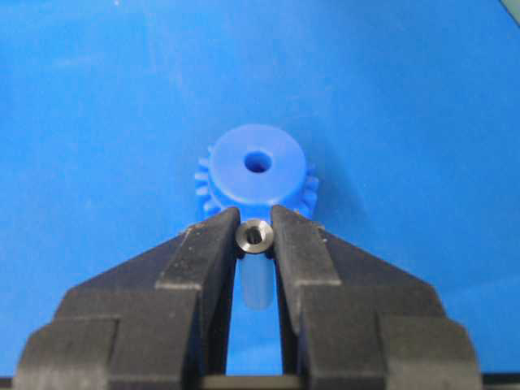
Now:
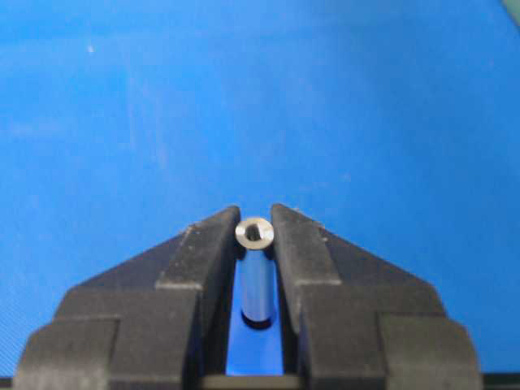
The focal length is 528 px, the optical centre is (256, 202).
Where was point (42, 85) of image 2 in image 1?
[77, 29]
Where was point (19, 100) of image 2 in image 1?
[59, 40]
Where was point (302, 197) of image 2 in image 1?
[292, 108]
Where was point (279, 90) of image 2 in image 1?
[273, 29]
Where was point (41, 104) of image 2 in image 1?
[77, 43]
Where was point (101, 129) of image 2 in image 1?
[126, 61]
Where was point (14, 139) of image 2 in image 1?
[56, 69]
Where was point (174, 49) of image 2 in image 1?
out of view
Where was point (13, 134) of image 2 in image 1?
[55, 65]
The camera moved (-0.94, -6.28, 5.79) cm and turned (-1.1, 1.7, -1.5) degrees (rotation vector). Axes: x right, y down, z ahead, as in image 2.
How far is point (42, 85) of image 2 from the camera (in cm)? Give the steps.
In image 1: (77, 29)
Lens distortion: small
With the camera's turn undone = (77, 29) rotated by (1.1, -1.7, 1.5) degrees = (63, 11)
Disparity in y = 11 - 85 = -74 px
Pixels from centre = 11 - 202 = -191 px
Depth = (focal length × move down - pixels from centre × move ahead) / disparity = (528 × (-6.28) - (-191) × 5.79) / (-74) = (-3315.84 - (-1105.89)) / (-74) = -2209.95 / (-74) = 29.9 cm
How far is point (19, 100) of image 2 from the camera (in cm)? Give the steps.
In image 1: (59, 40)
Lens distortion: small
With the camera's turn undone = (59, 40) rotated by (1.1, -1.7, 1.5) degrees = (44, 21)
Disparity in y = 21 - 100 = -79 px
Pixels from centre = 21 - 202 = -181 px
Depth = (focal length × move down - pixels from centre × move ahead) / disparity = (528 × (-6.28) - (-181) × 5.79) / (-79) = (-3315.84 - (-1047.99)) / (-79) = -2267.85 / (-79) = 28.7 cm
